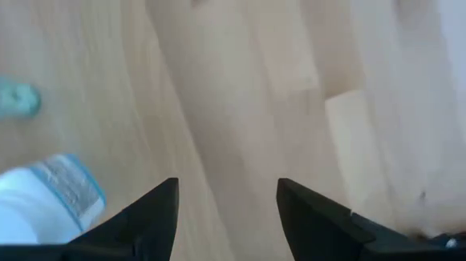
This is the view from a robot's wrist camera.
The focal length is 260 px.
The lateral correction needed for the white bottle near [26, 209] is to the left.
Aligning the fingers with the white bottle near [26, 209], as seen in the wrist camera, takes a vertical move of 0.4cm down.
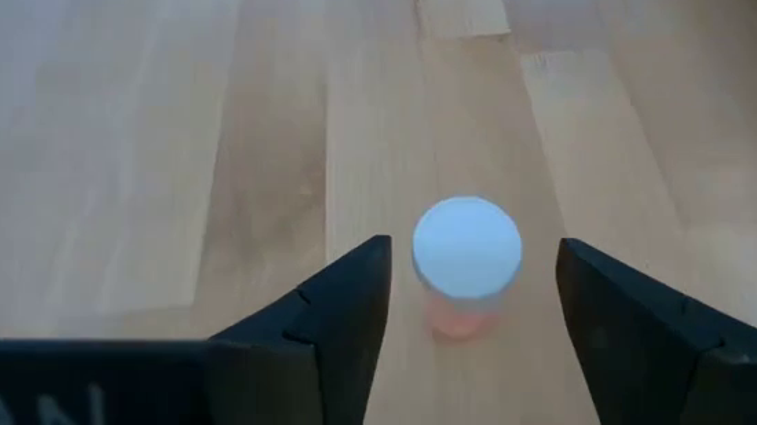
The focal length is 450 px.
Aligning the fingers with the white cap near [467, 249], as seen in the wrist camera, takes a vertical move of 0.5cm up.
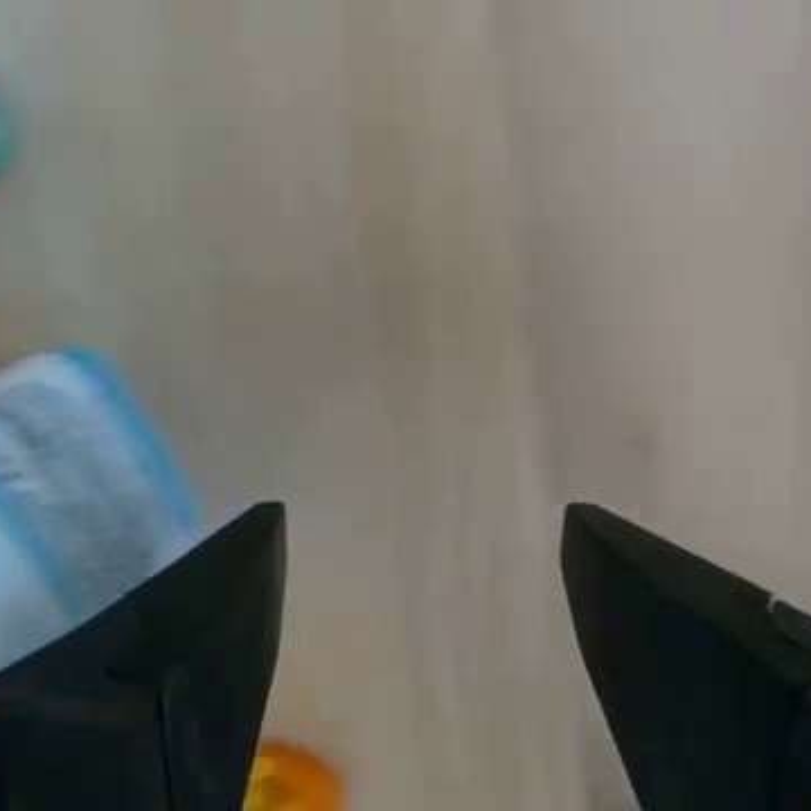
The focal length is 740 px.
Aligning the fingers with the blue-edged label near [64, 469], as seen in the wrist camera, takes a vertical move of 1.0cm up.
